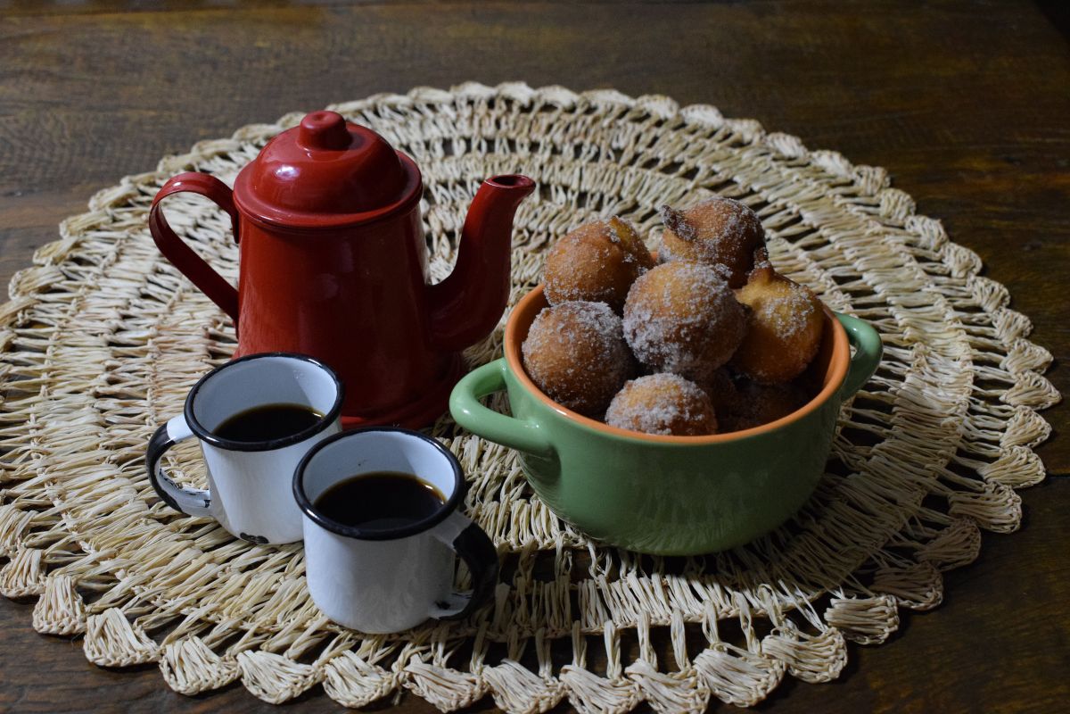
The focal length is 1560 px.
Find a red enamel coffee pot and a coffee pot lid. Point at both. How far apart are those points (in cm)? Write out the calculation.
Red enamel coffee pot: pixel (351, 266), depth ~ 63.5 cm
Coffee pot lid: pixel (326, 176), depth ~ 62.0 cm
Offset across the image ~ 3.6 cm
Depth offset = 63.5 - 62.0 = 1.5 cm
Straight-line distance = sqrt(offset across the image**2 + depth offset**2) = sqrt(3.6**2 + 1.5**2) = 3.9 cm
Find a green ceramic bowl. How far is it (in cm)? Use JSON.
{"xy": [668, 467], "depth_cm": 55.8}
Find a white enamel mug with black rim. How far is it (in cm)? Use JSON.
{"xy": [390, 553], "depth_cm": 54.1}
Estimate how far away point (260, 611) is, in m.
0.58
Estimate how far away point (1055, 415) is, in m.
0.67
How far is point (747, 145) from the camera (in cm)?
85.9
